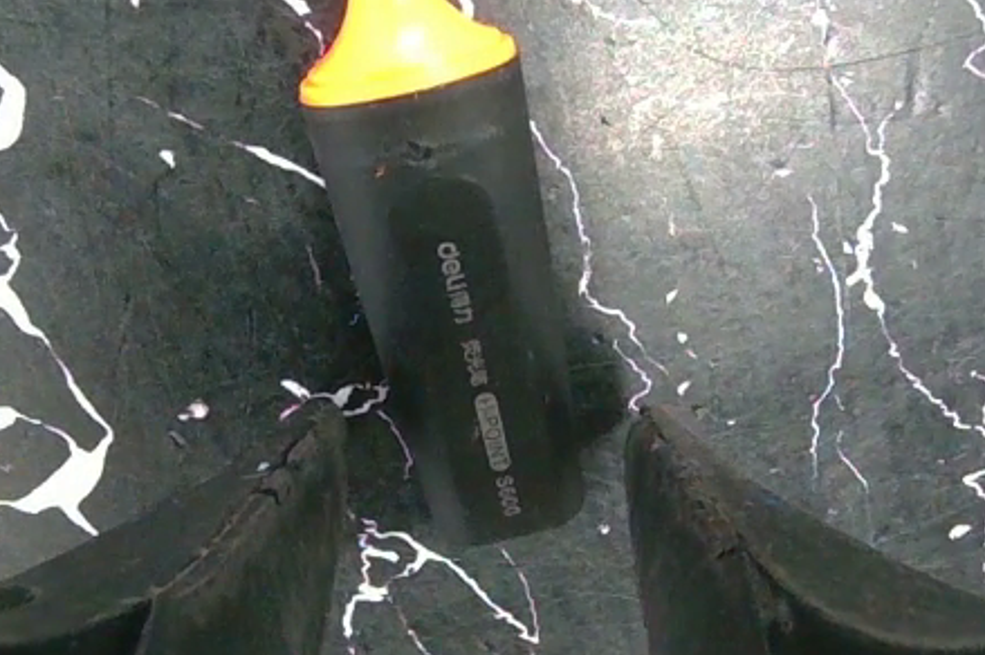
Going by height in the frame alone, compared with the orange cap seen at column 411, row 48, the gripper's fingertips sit lower.
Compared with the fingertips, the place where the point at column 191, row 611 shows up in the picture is lower.
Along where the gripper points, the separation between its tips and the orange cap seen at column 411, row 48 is 0.5 in.
